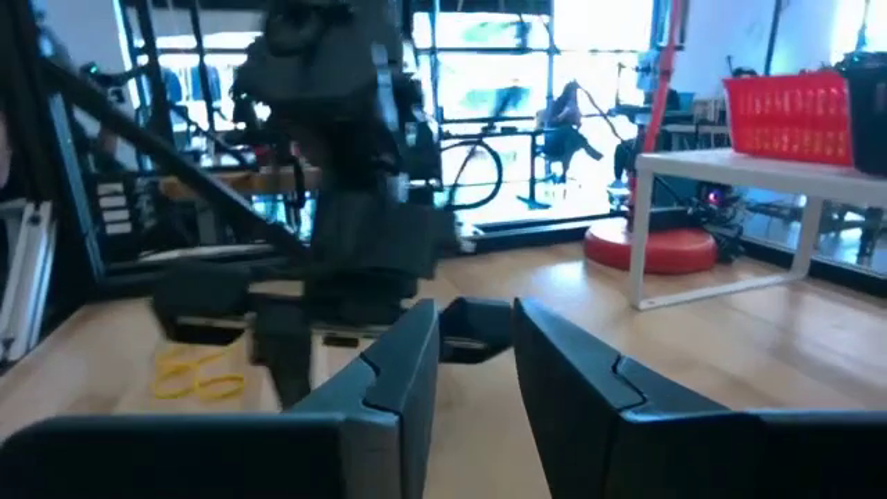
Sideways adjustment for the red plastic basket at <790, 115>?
About 22 cm right.
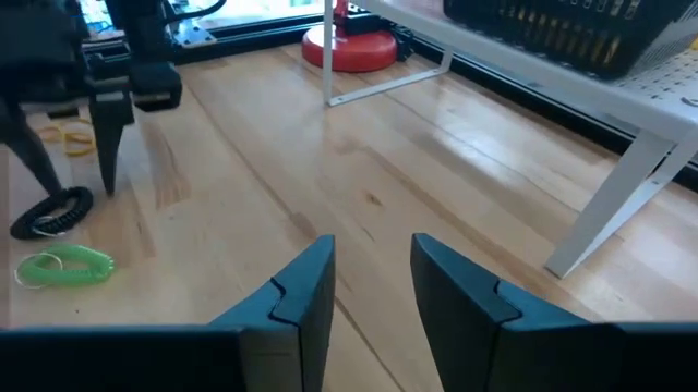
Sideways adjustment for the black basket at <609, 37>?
About 12 cm right.
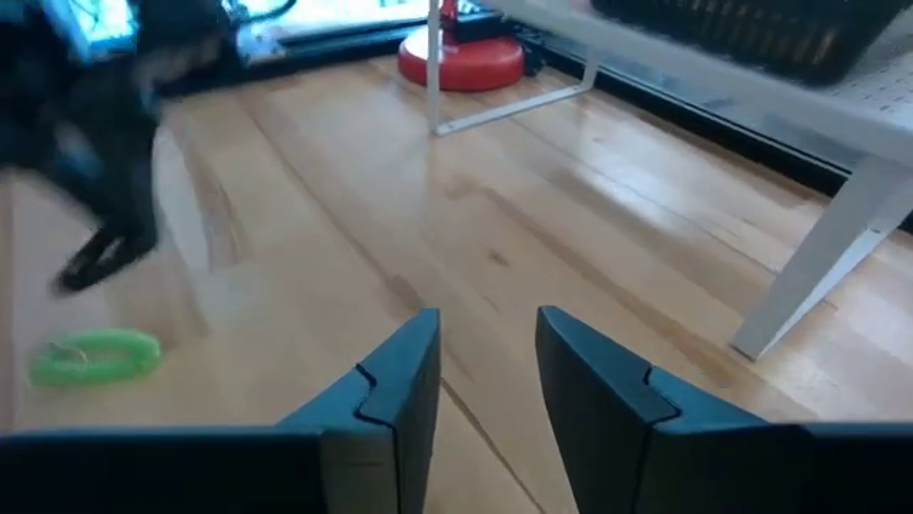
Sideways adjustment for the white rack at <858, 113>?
About 14 cm right.
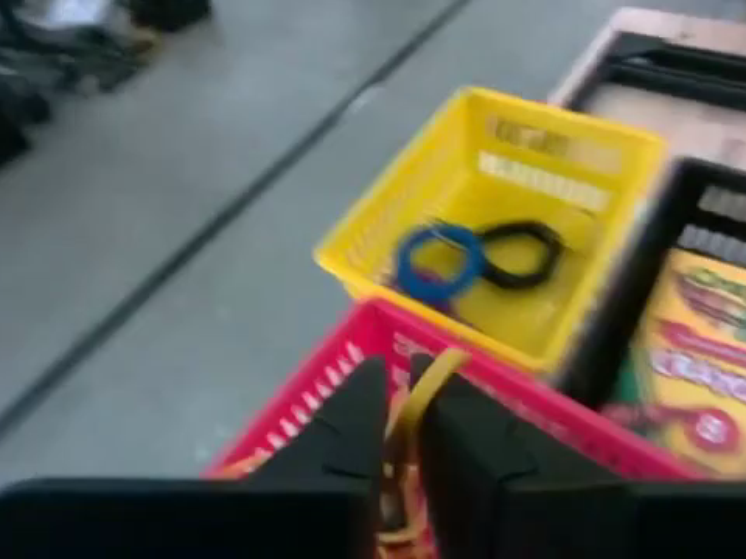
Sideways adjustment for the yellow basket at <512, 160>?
About 8 cm right.
